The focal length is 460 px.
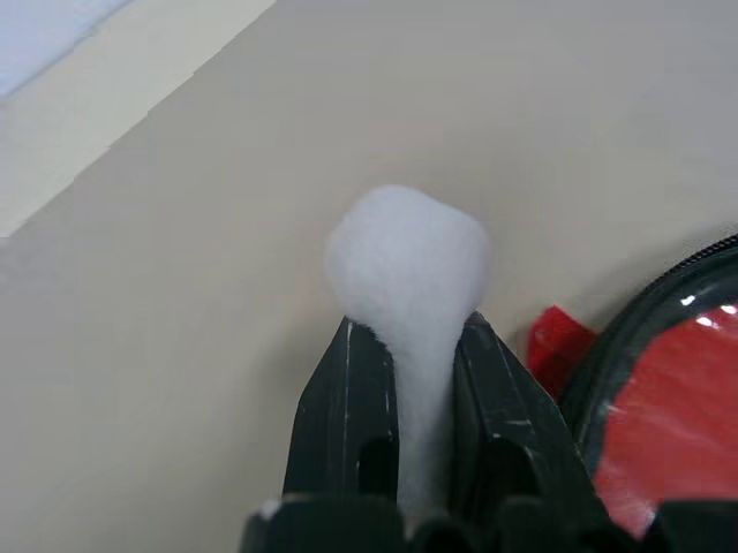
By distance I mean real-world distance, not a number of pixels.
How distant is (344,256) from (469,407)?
0.110ft

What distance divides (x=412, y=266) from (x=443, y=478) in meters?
0.034

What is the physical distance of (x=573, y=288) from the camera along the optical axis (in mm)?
149

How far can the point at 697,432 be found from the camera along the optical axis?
0.409 ft

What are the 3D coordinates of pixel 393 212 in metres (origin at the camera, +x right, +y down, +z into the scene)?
(0.004, -0.012, 0.083)

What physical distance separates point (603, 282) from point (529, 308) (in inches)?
0.98

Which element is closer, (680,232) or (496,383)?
(496,383)

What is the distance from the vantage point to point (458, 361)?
0.072 meters

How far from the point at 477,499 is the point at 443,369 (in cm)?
1.9

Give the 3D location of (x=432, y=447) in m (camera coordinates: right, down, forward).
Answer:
(0.010, 0.027, 0.071)

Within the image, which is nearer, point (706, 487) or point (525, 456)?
point (525, 456)

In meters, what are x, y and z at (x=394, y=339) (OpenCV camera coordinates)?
(0.004, 0.010, 0.072)

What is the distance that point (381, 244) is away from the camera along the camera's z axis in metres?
0.079

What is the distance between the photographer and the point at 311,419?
6.4 centimetres

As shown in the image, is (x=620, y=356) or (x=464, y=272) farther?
(x=620, y=356)

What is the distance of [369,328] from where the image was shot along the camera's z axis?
0.075 meters

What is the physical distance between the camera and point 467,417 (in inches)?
2.62

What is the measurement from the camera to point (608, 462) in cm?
12.4

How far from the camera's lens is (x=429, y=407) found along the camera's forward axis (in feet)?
0.235
